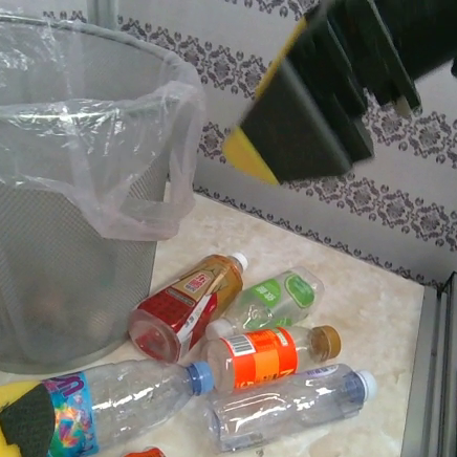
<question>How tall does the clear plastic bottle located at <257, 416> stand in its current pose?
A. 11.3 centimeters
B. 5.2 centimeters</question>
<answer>B</answer>
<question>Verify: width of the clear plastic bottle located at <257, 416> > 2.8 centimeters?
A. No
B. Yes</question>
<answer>B</answer>
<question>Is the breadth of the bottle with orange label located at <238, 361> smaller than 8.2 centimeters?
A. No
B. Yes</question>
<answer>B</answer>
